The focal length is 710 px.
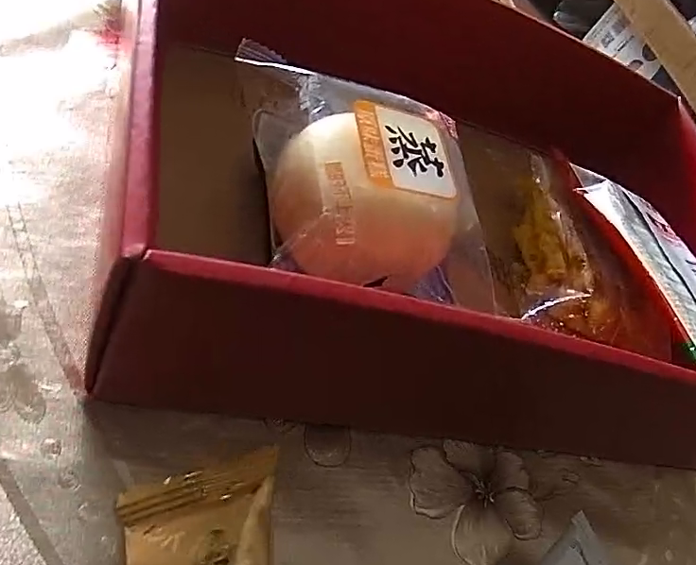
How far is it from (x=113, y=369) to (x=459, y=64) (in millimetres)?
221

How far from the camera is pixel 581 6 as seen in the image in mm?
951

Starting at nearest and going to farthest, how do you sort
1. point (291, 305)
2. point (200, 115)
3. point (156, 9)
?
point (291, 305) < point (156, 9) < point (200, 115)

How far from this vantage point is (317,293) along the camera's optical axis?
15.0cm

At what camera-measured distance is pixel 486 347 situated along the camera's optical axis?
0.176m

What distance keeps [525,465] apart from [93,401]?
0.152 meters

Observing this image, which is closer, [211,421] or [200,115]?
[211,421]

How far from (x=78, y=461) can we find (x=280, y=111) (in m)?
0.123

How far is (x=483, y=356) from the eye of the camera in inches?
7.08

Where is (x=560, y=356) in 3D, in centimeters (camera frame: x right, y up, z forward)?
(5.7, -1.8, 18.3)

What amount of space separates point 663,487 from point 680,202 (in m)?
0.144

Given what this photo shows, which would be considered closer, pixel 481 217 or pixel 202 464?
pixel 202 464

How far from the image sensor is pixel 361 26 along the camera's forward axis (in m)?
0.292

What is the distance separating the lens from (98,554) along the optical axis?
0.161m

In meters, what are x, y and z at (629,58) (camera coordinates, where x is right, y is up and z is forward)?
(0.383, 0.311, 0.859)

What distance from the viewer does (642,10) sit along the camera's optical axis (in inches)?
28.84

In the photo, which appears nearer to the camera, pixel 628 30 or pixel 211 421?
pixel 211 421

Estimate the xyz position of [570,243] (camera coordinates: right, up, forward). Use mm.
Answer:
(88, 18, 268)

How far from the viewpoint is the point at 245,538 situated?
0.133m

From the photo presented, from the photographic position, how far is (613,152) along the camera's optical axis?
0.364 m

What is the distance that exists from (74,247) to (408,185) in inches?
4.05

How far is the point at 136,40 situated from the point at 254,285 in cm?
8.0

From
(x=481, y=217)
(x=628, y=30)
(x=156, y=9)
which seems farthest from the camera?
(x=628, y=30)
